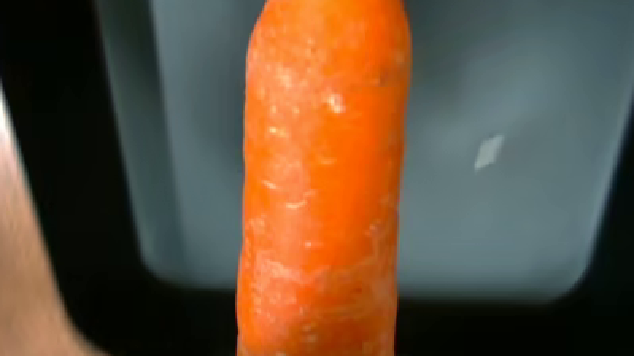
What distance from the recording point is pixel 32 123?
0.144 meters

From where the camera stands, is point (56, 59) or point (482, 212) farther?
point (482, 212)

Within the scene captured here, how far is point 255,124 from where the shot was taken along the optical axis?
0.075m

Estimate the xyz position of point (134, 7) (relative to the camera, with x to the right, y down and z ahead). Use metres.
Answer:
(-0.057, -0.053, 0.161)

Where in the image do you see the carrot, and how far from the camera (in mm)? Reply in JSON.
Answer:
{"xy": [324, 196], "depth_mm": 70}

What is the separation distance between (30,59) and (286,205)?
10.8 cm

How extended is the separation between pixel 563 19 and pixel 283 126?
11.7cm

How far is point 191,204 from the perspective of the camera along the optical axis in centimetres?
18.7

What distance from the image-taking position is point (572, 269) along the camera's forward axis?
0.184m

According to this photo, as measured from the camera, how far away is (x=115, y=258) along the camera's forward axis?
188 millimetres

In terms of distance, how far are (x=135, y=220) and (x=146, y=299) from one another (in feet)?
0.104

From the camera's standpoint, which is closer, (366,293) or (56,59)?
(366,293)

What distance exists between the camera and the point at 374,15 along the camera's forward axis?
68mm

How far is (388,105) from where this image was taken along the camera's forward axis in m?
0.070

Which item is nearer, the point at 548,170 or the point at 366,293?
the point at 366,293

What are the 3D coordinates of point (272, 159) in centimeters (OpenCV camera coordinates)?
(-0.6, -0.2, 7.2)

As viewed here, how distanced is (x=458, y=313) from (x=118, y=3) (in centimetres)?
15.9

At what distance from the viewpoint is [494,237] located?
0.182 meters
